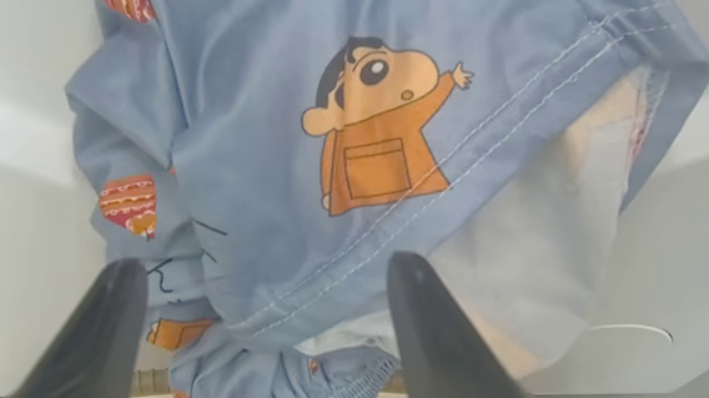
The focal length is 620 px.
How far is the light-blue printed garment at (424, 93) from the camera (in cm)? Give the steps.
True span ≈ 17.7 cm
Edge pixels: (92, 220), (672, 0)
Span in the image = √((672 − 92)² + (220 − 0)²) = 620 px
Depth = focal length × true span / span in the image = 620 × 17.7 / 620 = 17.7 cm
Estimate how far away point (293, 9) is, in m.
0.166
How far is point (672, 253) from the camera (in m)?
0.280
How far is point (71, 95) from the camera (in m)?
0.184
